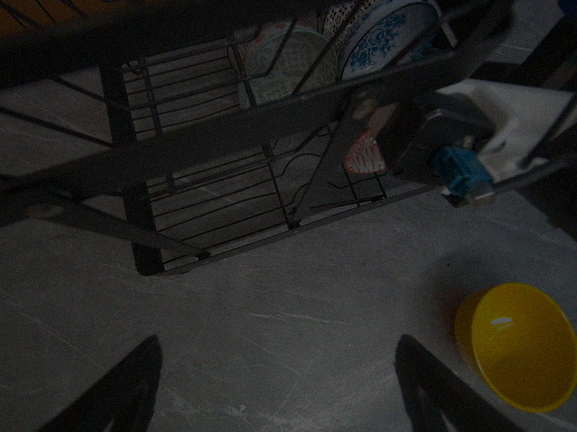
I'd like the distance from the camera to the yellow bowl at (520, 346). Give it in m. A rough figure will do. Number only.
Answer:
0.29
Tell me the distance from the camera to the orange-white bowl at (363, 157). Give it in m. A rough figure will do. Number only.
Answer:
0.25
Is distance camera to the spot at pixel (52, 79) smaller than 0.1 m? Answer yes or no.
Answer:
Yes
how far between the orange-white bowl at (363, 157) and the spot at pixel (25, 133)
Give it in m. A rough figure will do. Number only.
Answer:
0.43
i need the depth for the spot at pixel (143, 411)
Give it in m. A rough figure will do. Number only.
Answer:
0.08
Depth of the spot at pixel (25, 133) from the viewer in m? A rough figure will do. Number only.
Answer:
0.31
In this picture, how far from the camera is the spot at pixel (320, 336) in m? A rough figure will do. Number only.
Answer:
0.29
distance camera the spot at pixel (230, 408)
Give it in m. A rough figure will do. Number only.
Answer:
0.27
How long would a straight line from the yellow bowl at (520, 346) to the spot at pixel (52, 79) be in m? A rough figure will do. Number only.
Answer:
0.43
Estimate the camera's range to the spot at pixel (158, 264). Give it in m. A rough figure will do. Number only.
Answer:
0.26
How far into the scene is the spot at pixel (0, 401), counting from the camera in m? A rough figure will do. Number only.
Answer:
0.25
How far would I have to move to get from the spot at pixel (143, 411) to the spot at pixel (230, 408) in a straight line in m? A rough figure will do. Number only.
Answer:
0.23
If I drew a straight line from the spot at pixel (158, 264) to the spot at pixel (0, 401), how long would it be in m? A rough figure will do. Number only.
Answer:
0.21
